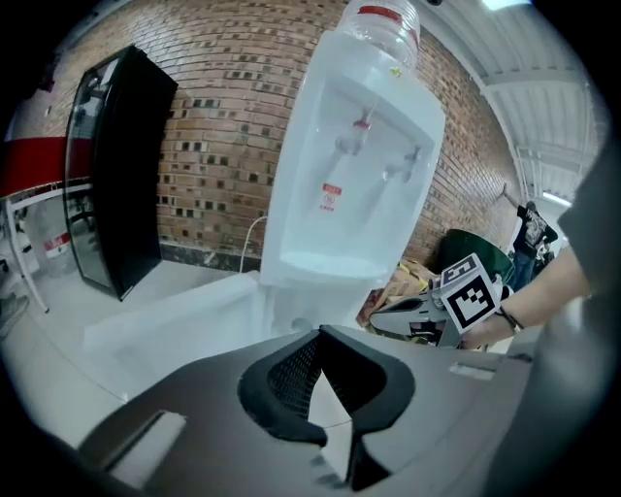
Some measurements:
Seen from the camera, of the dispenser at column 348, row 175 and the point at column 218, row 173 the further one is the point at column 218, row 173.
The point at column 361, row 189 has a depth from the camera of 235 mm.
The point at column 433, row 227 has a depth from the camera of 1024 mm.
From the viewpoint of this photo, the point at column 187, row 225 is 666 mm away.
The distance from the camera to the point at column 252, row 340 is 315 mm.
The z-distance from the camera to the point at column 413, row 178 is 223 mm.
